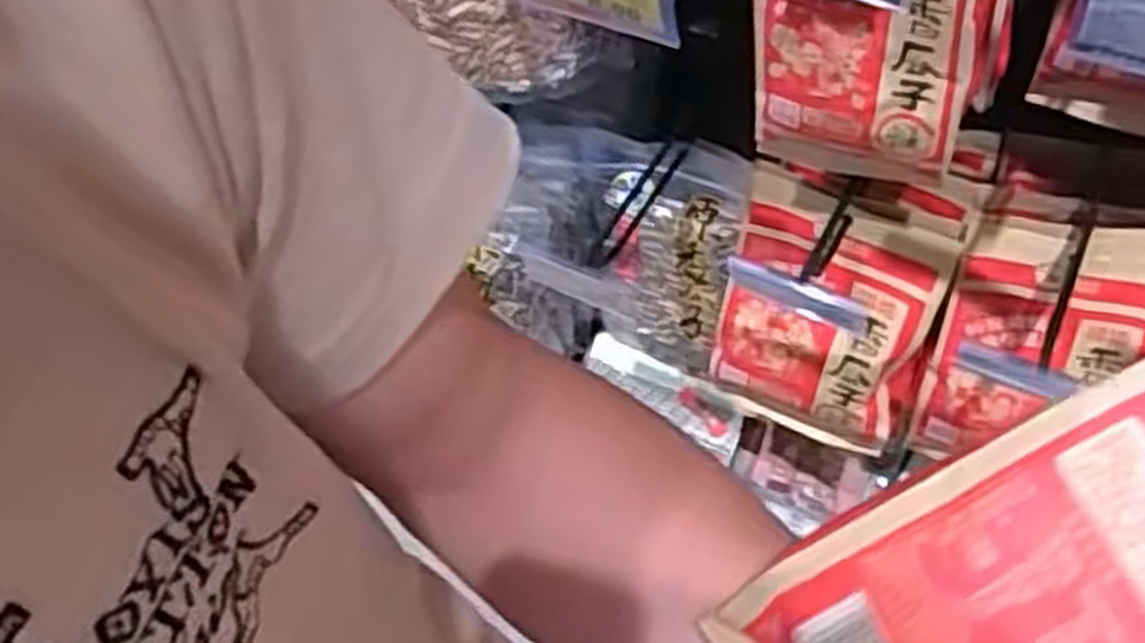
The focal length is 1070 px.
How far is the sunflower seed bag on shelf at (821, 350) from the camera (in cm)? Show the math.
Edges: (860, 201), (788, 415)
Actual size ~ 18.3 cm
Size in the image = sqrt((860 - 788)**2 + (415 - 201)**2) = 226 px
Depth = focal length * actual size / size in the image = 1070 * 18.3 / 226 = 86.6 cm
